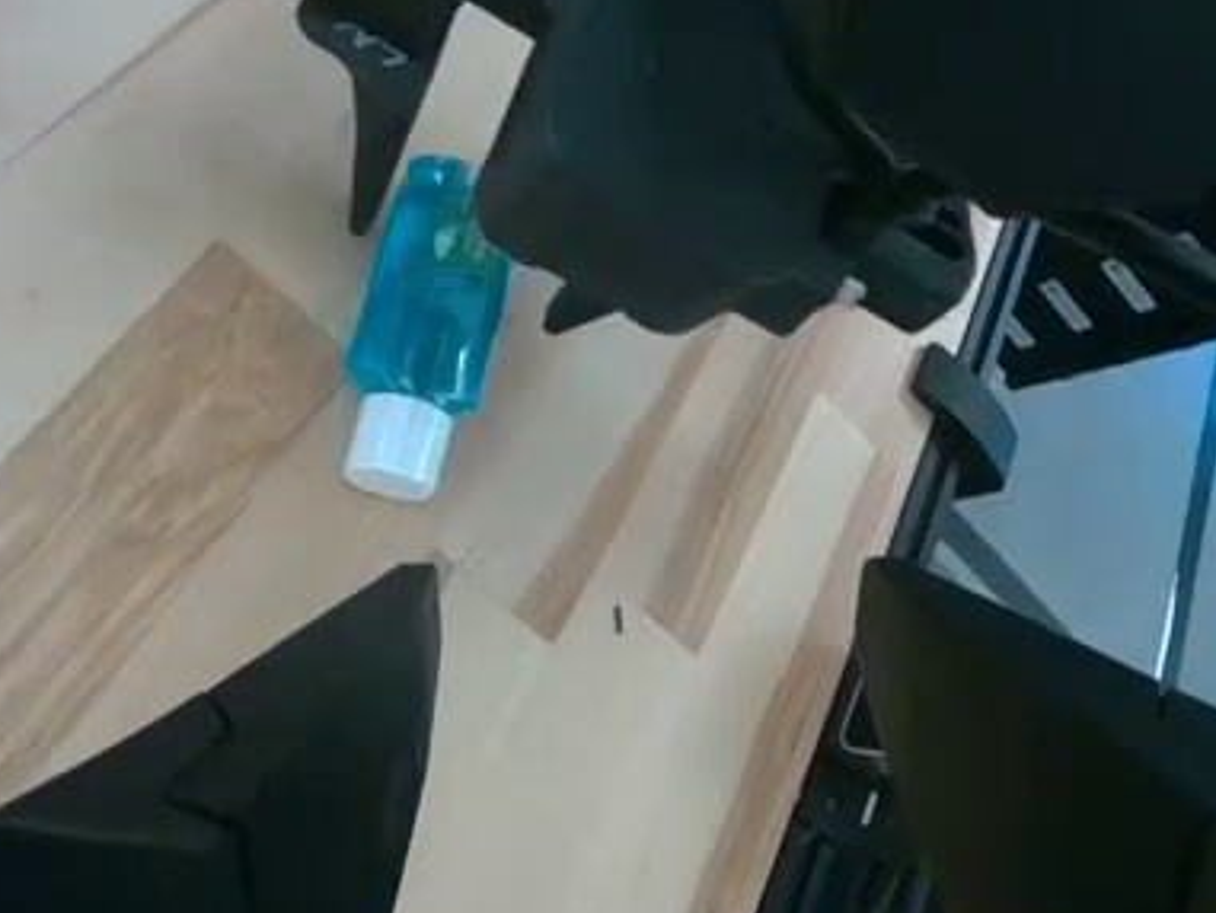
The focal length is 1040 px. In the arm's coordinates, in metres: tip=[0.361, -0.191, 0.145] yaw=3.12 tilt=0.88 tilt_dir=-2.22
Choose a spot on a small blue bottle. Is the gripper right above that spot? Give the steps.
Small blue bottle: pixel (422, 343)
Where the gripper would land: (217, 681)
Error right in the image ≈ 0.033 m
Error up in the image ≈ 0.079 m
Image right, in the arm's axes = (cos(yaw), sin(yaw)) = (cos(3.12), sin(3.12)) = (-1.000, 0.022)
Image up, in the arm's axes = (-sin(yaw), cos(yaw)) = (-0.022, -1.000)
Move = error right × image right + error up × image up = 0.033 × (-1.000, 0.022) + 0.079 × (-0.022, -1.000) = (-0.035, -0.078) m
Target = tip + move = (0.361, -0.191) + (-0.035, -0.078) = (0.326, -0.269) m
Distance to move = √((-0.035)² + (-0.078)²) = 0.085 m
Lined up (within 0.02 m)? 0.085 ≥ 0.02, so no
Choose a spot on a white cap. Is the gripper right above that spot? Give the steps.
White cap: pixel (403, 435)
Where the gripper would land: (217, 681)
Error right in the image ≈ 0.032 m
Error up in the image ≈ 0.057 m
Image right, in the arm's axes = (cos(yaw), sin(yaw)) = (cos(3.12), sin(3.12)) = (-1.000, 0.022)
Image up, in the arm's axes = (-sin(yaw), cos(yaw)) = (-0.022, -1.000)
Move = error right × image right + error up × image up = 0.032 × (-1.000, 0.022) + 0.057 × (-0.022, -1.000) = (-0.033, -0.056) m
Target = tip + move = (0.361, -0.191) + (-0.033, -0.056) = (0.328, -0.247) m
Distance to move = √((-0.033)² + (-0.056)²) = 0.065 m
Lined up (within 0.02 m)? 0.065 ≥ 0.02, so no
